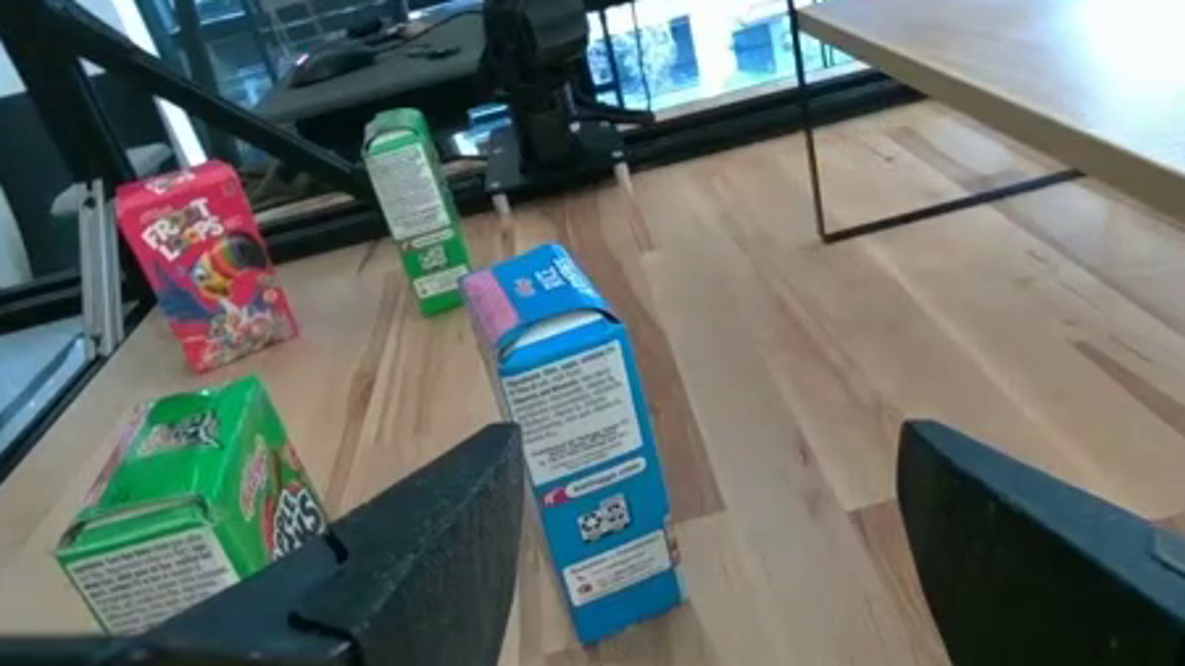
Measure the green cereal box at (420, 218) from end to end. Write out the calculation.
Real size ≈ 13.6 cm
Edge pixels: (385, 111), (450, 306)
Size in pixels = √((450 − 385)² + (306 − 111)²) = 206 px
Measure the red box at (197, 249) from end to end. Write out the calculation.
Real size ≈ 13.1 cm
Edge pixels: (167, 174), (241, 357)
Size in pixels = √((241 − 167)² + (357 − 174)²) = 197 px
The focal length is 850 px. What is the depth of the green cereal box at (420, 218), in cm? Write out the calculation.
Distance = focal length × real size / size in pixels = 850 × 13.6 / 206 = 56.1 cm
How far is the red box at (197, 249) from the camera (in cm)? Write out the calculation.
Distance = focal length × real size / size in pixels = 850 × 13.1 / 197 = 56.5 cm
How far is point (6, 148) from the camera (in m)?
3.18
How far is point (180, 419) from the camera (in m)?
0.25
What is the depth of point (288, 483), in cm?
27.6
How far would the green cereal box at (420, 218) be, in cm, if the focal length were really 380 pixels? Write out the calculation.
Distance = focal length × real size / size in pixels = 380 × 13.6 / 206 = 25.1 cm
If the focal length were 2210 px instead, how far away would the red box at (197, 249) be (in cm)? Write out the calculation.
Distance = focal length × real size / size in pixels = 2210 × 13.1 / 197 = 147.0 cm
